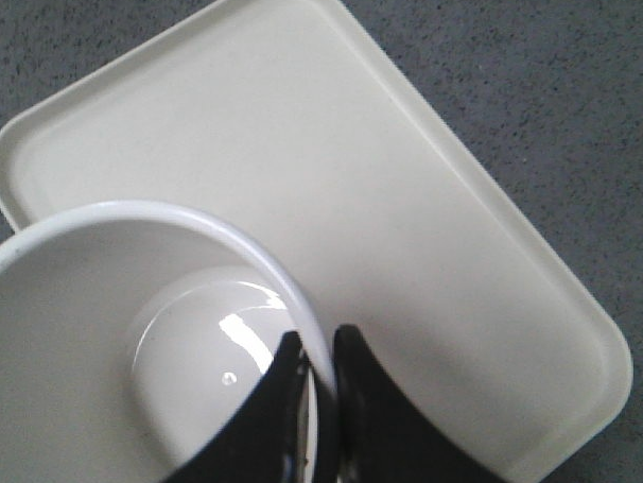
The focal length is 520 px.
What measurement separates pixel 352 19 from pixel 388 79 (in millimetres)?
42

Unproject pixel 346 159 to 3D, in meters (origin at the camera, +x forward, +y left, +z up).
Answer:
(0.286, -0.014, 0.045)

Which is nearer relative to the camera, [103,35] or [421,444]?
[421,444]

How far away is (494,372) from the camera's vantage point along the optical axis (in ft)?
0.857

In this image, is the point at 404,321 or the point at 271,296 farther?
the point at 404,321

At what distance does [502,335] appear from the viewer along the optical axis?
265 millimetres

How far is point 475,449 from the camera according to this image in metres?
0.253

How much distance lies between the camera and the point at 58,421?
0.446 feet

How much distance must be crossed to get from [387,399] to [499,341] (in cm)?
19.9

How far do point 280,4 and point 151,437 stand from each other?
0.251 metres

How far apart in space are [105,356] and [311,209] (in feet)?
0.485

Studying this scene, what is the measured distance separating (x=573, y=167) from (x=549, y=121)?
3.0 centimetres

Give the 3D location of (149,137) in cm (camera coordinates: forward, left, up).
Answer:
(28.8, 9.6, 5.8)

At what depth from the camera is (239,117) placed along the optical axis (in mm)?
292

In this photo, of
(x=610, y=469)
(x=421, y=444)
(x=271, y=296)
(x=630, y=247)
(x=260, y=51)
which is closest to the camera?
(x=421, y=444)

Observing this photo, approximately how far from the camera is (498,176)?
286 millimetres

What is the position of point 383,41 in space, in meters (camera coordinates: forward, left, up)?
(0.305, -0.037, 0.118)

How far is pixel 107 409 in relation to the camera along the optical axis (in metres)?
0.152

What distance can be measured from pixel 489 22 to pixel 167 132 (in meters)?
0.200

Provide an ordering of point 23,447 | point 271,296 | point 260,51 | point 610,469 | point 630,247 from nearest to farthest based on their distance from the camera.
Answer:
point 23,447 < point 271,296 < point 610,469 < point 630,247 < point 260,51

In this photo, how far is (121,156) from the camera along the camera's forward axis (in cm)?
28.6

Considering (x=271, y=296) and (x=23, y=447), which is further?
(x=271, y=296)

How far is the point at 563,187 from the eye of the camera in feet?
0.936
